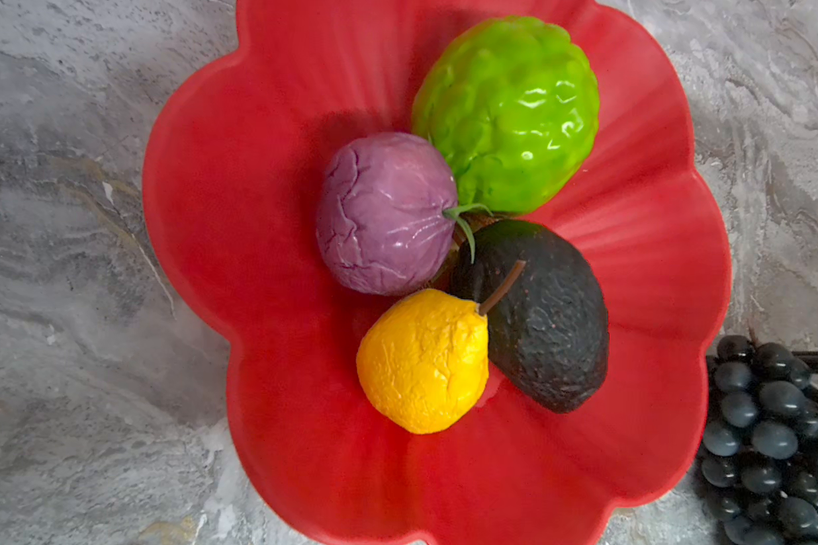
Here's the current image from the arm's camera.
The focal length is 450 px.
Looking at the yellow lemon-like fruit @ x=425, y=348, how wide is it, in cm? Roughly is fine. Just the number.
5

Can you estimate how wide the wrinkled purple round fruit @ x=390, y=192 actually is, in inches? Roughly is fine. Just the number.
2

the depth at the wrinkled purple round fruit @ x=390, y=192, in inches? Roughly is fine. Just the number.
6

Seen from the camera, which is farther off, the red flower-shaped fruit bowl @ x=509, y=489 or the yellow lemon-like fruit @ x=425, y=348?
red flower-shaped fruit bowl

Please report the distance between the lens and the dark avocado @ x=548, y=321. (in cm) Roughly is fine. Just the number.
18

